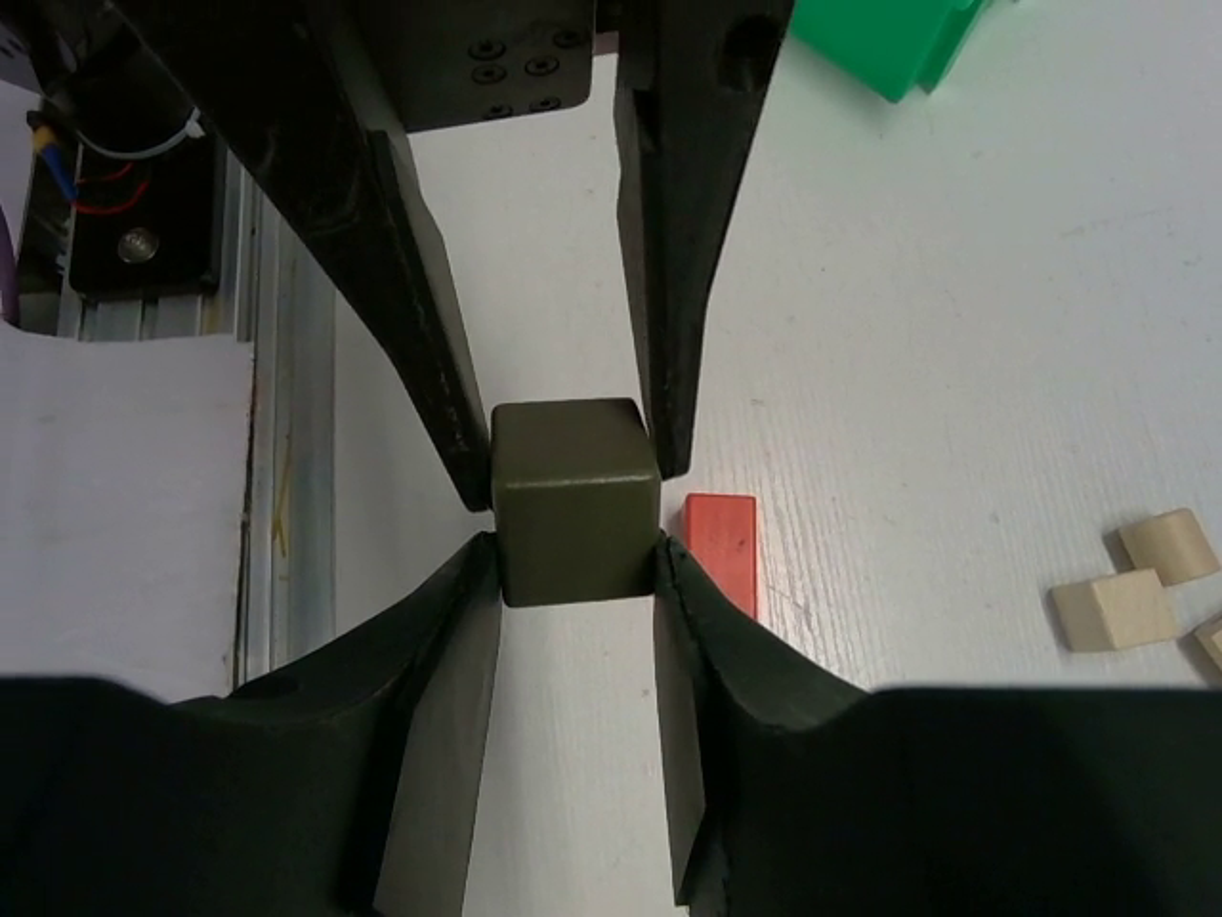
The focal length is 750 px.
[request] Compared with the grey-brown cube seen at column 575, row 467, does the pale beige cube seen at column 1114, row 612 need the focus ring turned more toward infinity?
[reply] Yes
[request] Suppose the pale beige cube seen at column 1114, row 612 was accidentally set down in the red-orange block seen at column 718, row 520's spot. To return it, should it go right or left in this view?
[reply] Right
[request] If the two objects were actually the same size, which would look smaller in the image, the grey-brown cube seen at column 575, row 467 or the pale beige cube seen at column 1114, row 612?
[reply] The pale beige cube
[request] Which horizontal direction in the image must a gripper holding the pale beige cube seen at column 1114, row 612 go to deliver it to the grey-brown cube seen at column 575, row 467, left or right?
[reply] Left
